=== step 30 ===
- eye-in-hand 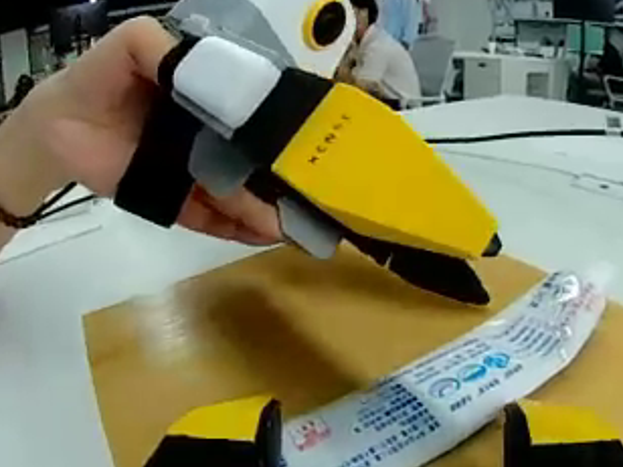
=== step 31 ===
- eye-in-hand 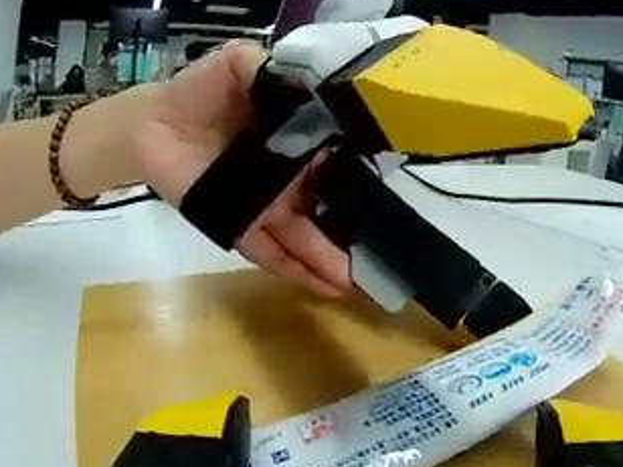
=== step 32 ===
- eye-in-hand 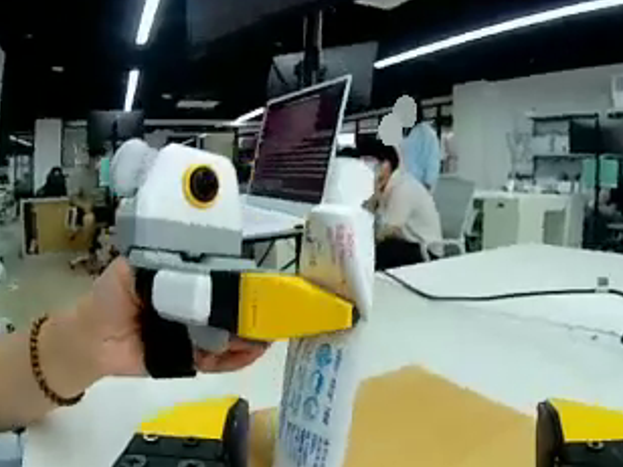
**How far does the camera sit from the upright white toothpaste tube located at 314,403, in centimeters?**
About 16.6 centimeters

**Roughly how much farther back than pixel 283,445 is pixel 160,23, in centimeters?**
About 378.4 centimeters

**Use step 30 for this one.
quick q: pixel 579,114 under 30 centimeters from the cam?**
No

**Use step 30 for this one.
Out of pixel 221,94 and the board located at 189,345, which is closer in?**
Pixel 221,94

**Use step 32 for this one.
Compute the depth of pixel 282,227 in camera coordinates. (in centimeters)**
About 66.5 centimeters

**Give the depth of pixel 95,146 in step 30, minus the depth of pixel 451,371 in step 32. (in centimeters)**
-22.8 centimeters

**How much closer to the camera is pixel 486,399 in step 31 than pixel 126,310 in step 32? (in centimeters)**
12.7 centimeters

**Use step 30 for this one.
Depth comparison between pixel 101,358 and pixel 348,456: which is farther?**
Pixel 101,358

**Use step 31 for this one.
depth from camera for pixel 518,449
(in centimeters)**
About 10.8 centimeters

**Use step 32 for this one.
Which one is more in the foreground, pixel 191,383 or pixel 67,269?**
Pixel 191,383

